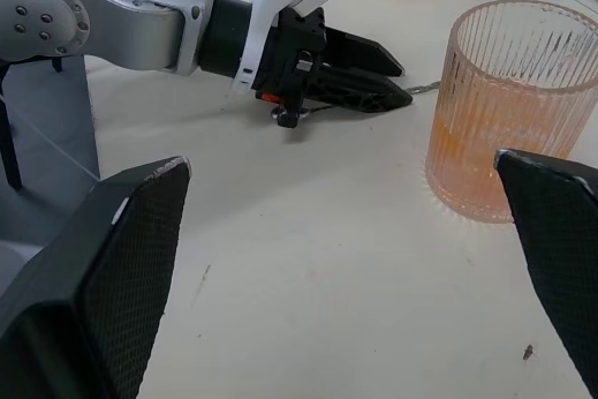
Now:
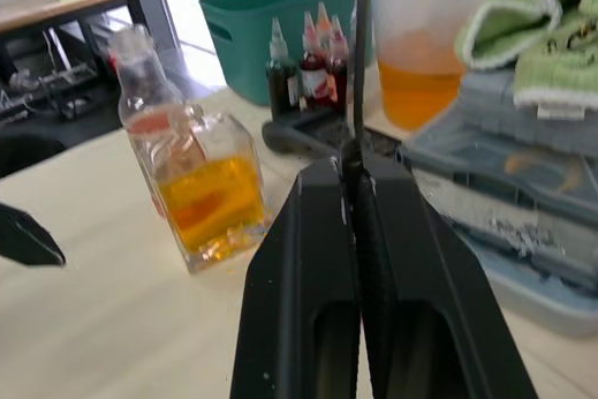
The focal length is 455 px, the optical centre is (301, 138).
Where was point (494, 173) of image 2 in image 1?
out of view
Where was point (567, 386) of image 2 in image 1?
out of view
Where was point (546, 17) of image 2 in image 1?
out of view
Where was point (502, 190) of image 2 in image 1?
out of view
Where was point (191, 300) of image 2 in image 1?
[362, 3]
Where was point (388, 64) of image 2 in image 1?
out of view
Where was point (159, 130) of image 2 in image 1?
out of view
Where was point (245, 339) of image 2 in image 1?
on the gripper
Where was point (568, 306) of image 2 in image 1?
out of view
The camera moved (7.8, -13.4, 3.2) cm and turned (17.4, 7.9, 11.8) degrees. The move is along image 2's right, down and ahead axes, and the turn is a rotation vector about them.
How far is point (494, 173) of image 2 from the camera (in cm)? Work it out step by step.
In image 1: out of view, so can't triangulate
Estimated depth: about 30.9 cm
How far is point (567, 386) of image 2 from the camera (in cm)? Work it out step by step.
In image 1: out of view, so can't triangulate
Estimated depth: about 28.1 cm
